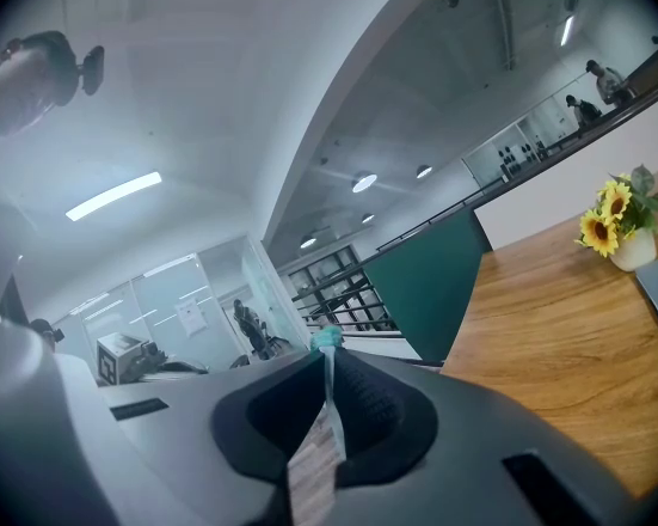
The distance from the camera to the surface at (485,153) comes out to 3.63 m.
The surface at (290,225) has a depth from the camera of 4.69 m.
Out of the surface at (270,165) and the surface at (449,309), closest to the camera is the surface at (449,309).
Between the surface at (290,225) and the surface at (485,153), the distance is 5.90 m.
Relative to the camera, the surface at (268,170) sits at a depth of 2.05 m.
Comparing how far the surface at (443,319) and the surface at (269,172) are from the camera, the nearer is the surface at (443,319).
